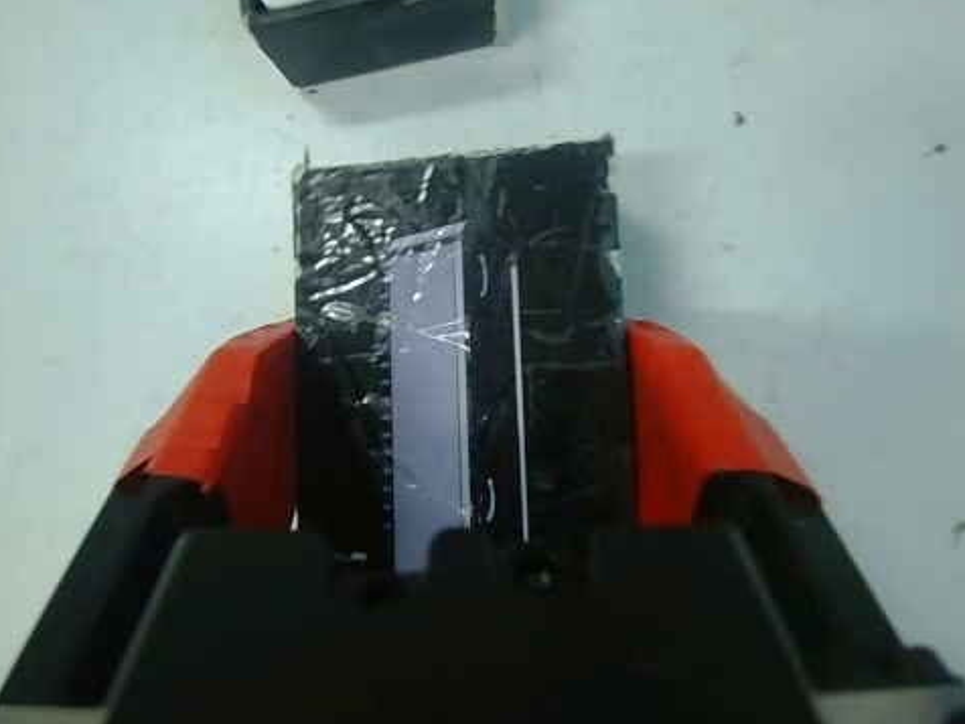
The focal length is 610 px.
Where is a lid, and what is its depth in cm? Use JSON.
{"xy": [457, 272], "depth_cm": 10.6}
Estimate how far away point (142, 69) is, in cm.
14.7
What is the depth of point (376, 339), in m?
0.107
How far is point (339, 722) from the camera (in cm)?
4.5
